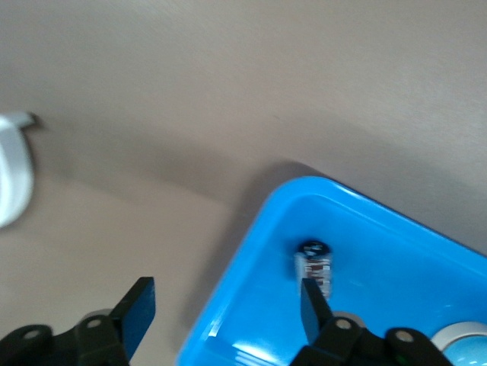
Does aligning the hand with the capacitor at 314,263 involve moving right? Yes.
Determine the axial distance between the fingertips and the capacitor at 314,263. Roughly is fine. 7 centimeters or so.
